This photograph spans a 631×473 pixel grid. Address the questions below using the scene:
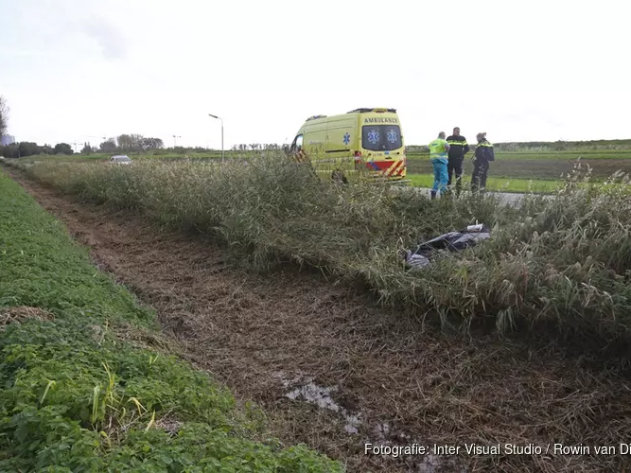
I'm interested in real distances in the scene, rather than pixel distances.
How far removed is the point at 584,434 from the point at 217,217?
6.96 metres

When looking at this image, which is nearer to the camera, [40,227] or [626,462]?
[626,462]

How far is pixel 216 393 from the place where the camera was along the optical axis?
331 centimetres

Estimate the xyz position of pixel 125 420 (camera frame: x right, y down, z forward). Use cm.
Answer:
(-109, 106, 251)

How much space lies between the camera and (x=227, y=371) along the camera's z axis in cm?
426

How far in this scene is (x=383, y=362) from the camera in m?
4.19

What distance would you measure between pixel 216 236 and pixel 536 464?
22.2 ft

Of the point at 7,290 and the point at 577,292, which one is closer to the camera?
the point at 577,292

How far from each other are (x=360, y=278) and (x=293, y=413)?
2.19 m

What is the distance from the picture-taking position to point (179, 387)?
3063mm

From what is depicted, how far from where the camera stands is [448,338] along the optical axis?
4.26 metres

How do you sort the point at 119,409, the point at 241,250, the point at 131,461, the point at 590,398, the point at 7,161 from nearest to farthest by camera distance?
the point at 131,461 < the point at 119,409 < the point at 590,398 < the point at 241,250 < the point at 7,161

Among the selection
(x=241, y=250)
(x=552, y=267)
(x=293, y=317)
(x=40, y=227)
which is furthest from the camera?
(x=40, y=227)

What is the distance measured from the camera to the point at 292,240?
270 inches

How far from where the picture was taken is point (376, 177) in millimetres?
7972

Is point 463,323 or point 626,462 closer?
point 626,462

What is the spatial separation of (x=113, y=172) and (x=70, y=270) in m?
11.0

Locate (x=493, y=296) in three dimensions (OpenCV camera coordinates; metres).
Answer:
(1.67, 0.57, 4.15)

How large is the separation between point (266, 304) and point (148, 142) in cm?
7224

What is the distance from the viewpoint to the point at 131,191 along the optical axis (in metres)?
13.1

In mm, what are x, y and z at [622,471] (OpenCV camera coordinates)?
(1954, 1494, 2810)

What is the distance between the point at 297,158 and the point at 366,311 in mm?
4536

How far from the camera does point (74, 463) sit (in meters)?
2.00
